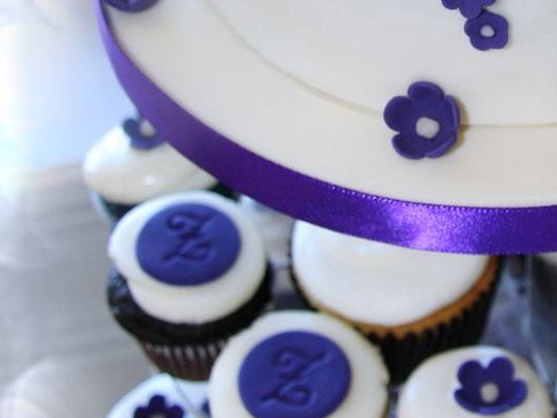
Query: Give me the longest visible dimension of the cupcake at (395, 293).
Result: About 7.4 cm.
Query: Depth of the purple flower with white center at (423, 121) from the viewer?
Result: About 46.3 cm.
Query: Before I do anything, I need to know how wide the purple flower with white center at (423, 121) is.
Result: About 2.2 cm.
